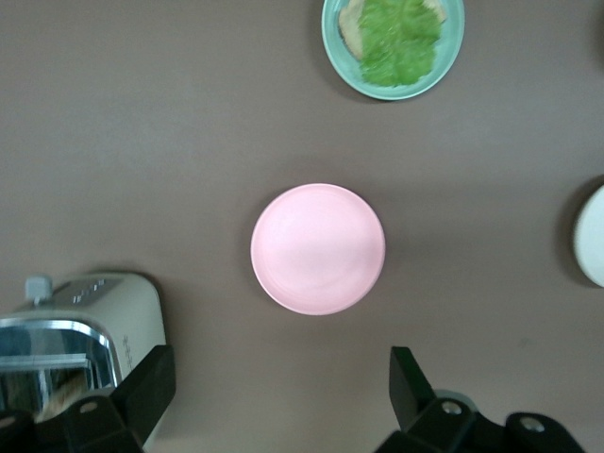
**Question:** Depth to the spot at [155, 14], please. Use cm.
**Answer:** The camera is 49.2 cm from the spot at [155, 14].

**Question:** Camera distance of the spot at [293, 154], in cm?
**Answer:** Depth: 54.0 cm.

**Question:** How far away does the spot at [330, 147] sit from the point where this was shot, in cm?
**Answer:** Looks like 54.3 cm.

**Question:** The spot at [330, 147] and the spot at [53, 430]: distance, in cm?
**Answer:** Somewhere around 48.9 cm.

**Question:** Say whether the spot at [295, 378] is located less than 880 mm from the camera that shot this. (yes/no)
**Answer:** Yes.

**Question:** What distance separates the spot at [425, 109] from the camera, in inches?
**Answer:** Estimated at 21.5 in.

